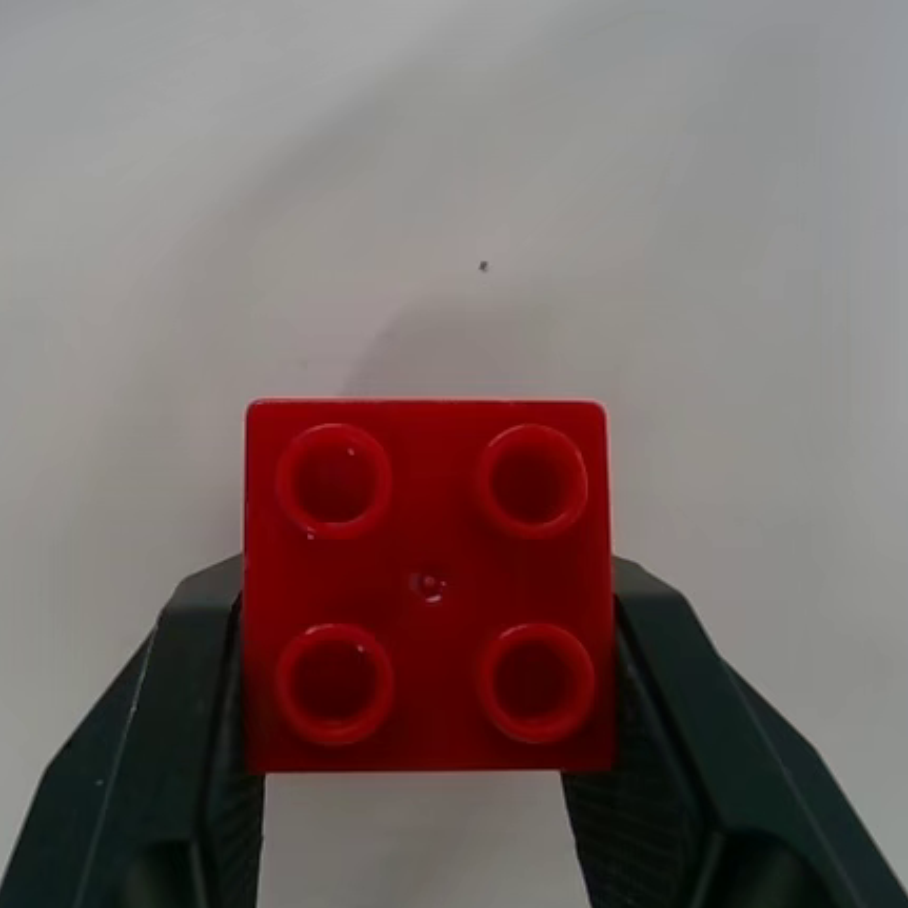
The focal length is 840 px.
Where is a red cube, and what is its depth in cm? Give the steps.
Position in the image: (428, 620)
Edge pixels: (426, 402), (429, 770)
Span in pixels = √((429 - 426)² + (770 - 402)²) = 368 px
Actual span ≈ 3.2 cm
Distance from the camera = focal length · actual span / span in pixels = 840 · 3.2 / 368 = 7.3 cm
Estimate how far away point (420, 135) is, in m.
0.133
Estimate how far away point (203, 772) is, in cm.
6.1
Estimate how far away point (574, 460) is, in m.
0.072
